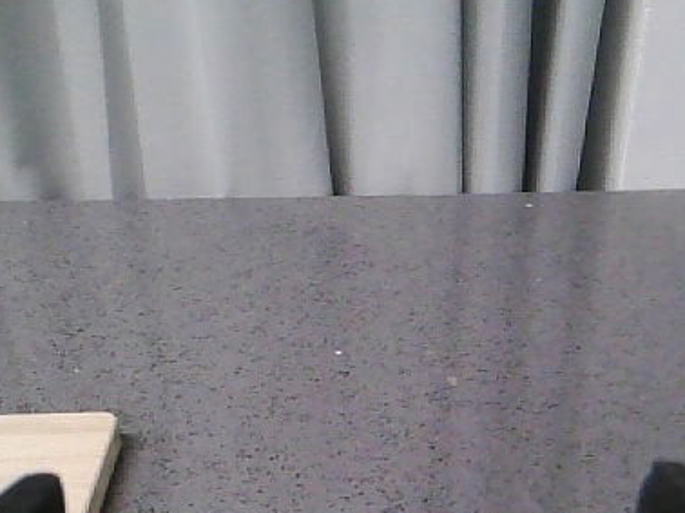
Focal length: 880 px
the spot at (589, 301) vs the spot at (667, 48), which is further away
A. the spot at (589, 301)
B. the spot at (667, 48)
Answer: B
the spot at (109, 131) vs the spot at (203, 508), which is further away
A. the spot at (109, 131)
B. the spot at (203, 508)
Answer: A
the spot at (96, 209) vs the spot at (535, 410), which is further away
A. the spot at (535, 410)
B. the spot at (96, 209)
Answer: B
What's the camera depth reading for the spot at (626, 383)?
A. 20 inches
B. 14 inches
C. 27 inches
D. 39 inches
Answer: A
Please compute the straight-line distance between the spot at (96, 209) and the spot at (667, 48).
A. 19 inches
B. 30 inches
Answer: A
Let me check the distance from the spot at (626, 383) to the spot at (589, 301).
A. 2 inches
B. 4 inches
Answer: B
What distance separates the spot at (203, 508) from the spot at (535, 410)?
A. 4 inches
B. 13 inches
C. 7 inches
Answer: C
